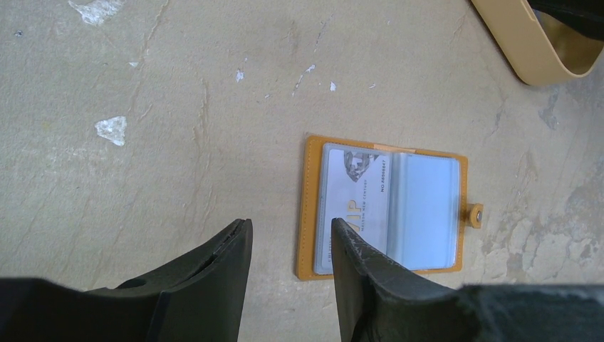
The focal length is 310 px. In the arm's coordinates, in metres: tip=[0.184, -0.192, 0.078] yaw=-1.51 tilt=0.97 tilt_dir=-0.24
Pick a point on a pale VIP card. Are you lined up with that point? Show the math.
Pale VIP card: at (357, 188)
Going straight down, the gripper lands at: (256, 217)
Gap right in the picture ≈ 0.074 m
Gap up in the picture ≈ 0.021 m
Picture right, in the arm's axes = (cos(yaw), sin(yaw)) = (cos(-1.51), sin(-1.51)) = (0.061, -0.998)
Picture up, in the arm's axes = (-sin(yaw), cos(yaw)) = (0.998, 0.061)
Move = gap right * picture right + gap up * picture up = 0.074 * (0.061, -0.998) + 0.021 * (0.998, 0.061) = (0.025, -0.073) m
Target = tip + move = (0.184, -0.192) + (0.025, -0.073) = (0.209, -0.265) m
Length of the move = sqrt(0.025^2 + (-0.073)^2) = 0.077 m
Lined up (within 0.02 m)? 0.077 >= 0.02, so no
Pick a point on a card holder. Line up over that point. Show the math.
Card holder: at (393, 188)
Going straight down, the gripper lands at: (256, 217)
Gap right in the picture ≈ 0.107 m
Gap up in the picture ≈ 0.022 m
Picture right, in the arm's axes = (cos(yaw), sin(yaw)) = (cos(-1.51), sin(-1.51)) = (0.061, -0.998)
Picture up, in the arm's axes = (-sin(yaw), cos(yaw)) = (0.998, 0.061)
Move = gap right * picture right + gap up * picture up = 0.107 * (0.061, -0.998) + 0.022 * (0.998, 0.061) = (0.028, -0.105) m
Target = tip + move = (0.184, -0.192) + (0.028, -0.105) = (0.212, -0.297) m
Length of the move = sqrt(0.028^2 + (-0.105)^2) = 0.109 m
Lined up before moving (within 0.02 m)? 0.109 >= 0.02, so no
